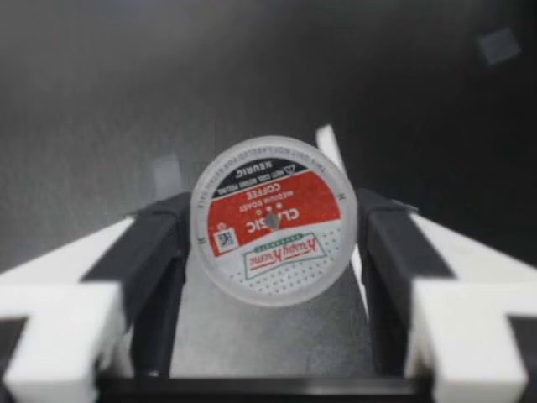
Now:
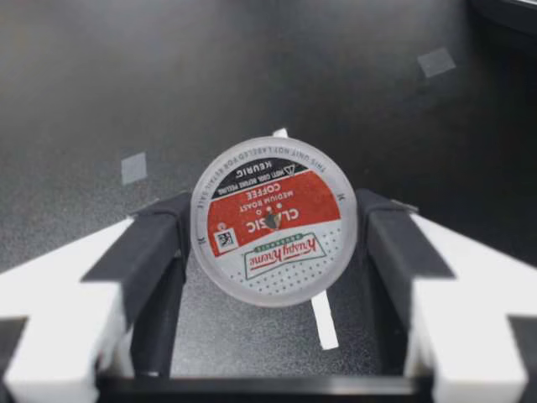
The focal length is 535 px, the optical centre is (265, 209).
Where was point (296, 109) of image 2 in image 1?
[341, 105]
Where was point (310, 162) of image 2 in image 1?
moved
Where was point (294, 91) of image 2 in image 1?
[338, 83]
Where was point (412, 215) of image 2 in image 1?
on the gripper
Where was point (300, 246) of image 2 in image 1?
moved
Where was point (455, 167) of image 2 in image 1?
[525, 175]
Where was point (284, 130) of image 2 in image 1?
[329, 130]
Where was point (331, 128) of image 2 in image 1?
[382, 127]
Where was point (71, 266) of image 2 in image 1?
on the gripper
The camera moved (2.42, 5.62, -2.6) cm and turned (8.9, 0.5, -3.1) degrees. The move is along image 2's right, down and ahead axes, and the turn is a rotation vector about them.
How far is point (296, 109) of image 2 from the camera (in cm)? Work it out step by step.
In image 1: (341, 105)
Lens distortion: small
Corrected for the turn = (341, 105) rotated by (-8.9, -0.5, 3.1) degrees = (338, 193)
Parallax in y = 193 - 109 = 84 px
Pixels from centre = 193 - 209 = -16 px
Depth = (focal length * move down - pixels from centre * move ahead) / parallax = (535 * 5.62 - (-16) * (-2.6)) / 84 = (3006.7 - 41.6) / 84 = 2965.1 / 84 = 35.3 cm
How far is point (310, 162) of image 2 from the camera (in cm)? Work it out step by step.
In image 1: it moved, so can't triangulate
Depth ~ 12.1 cm
